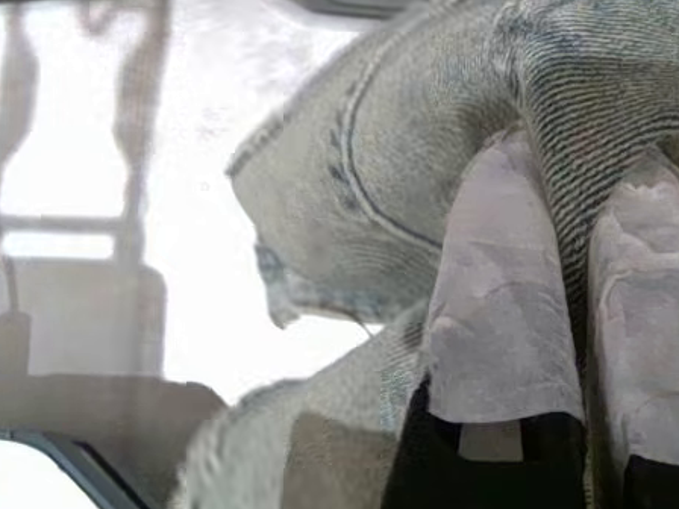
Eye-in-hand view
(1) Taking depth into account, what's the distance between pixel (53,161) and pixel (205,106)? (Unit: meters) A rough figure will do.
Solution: 0.12 m or so.
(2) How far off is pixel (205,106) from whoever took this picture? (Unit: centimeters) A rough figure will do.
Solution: Roughly 77 cm from the viewpoint.
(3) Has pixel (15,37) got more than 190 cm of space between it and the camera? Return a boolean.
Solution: false
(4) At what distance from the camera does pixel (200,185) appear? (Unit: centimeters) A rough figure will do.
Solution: Depth: 76 cm.
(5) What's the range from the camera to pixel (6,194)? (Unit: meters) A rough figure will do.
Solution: 0.78 m.
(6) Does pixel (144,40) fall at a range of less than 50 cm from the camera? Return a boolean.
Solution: false
